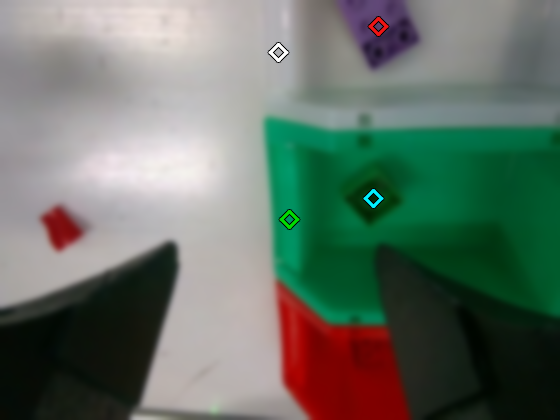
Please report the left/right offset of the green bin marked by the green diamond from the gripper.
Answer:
6mm right
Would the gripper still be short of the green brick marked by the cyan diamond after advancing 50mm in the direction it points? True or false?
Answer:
true
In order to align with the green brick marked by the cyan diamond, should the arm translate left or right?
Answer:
right
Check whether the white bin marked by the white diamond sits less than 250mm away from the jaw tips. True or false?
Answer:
true
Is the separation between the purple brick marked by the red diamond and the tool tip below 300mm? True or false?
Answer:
true
